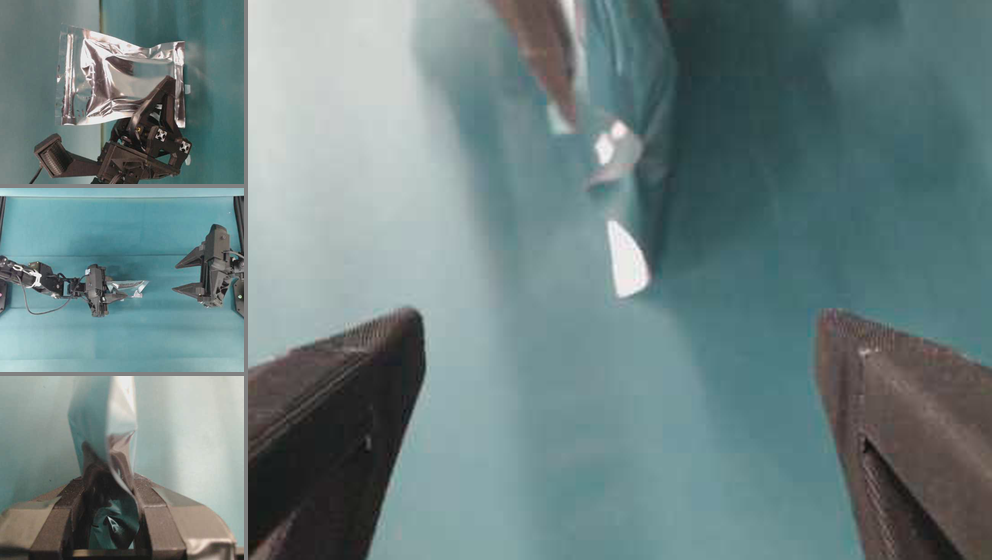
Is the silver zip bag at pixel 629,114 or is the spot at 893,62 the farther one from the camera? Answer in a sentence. The spot at 893,62 is farther.
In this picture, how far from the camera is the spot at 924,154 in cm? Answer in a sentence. The depth is 37.8cm.
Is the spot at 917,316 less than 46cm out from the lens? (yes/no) yes
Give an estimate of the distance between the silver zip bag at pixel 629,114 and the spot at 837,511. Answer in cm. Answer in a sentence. I get 16.5cm.
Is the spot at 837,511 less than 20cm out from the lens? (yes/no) no
